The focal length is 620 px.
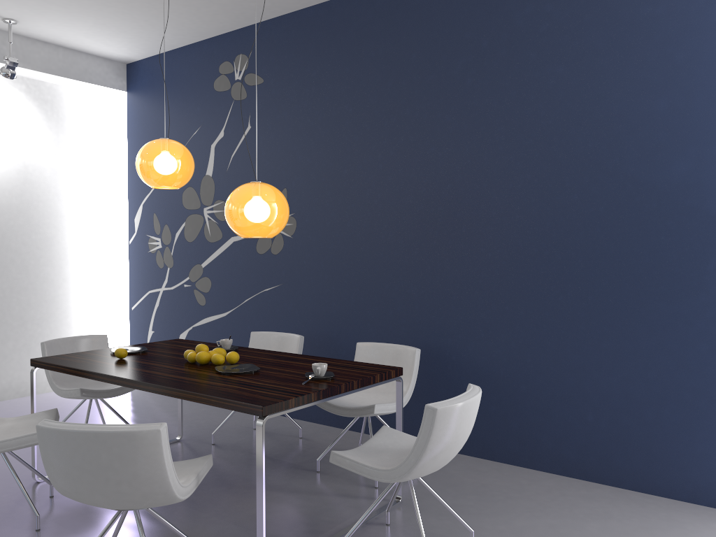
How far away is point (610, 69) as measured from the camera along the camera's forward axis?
3.77m

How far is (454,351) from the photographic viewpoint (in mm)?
4442

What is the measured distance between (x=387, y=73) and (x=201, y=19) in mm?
1899

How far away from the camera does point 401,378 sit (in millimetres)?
3549

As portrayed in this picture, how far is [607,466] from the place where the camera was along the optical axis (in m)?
3.83

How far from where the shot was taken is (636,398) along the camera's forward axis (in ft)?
12.2

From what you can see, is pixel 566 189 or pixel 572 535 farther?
pixel 566 189

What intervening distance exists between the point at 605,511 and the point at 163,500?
2409 mm

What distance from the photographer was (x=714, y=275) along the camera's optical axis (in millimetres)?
3465

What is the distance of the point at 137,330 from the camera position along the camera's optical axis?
265 inches

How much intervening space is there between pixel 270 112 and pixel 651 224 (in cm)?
329

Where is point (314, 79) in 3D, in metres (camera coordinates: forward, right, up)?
(5.17, -0.36, 1.58)

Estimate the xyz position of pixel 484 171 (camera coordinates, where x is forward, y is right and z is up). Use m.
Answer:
(4.27, 0.87, 0.67)

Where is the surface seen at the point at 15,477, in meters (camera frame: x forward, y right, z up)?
(3.29, -1.82, -1.11)

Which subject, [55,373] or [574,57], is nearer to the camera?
[574,57]

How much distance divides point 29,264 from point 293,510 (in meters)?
4.28

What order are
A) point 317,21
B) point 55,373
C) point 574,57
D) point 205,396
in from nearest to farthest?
1. point 205,396
2. point 574,57
3. point 55,373
4. point 317,21

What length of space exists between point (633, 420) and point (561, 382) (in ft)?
1.56

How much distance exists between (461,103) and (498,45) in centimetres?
44

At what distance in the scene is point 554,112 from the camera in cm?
398

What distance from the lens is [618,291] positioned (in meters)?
3.77

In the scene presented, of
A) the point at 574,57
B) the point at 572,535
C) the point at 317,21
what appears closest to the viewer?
the point at 572,535

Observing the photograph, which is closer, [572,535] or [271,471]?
[572,535]
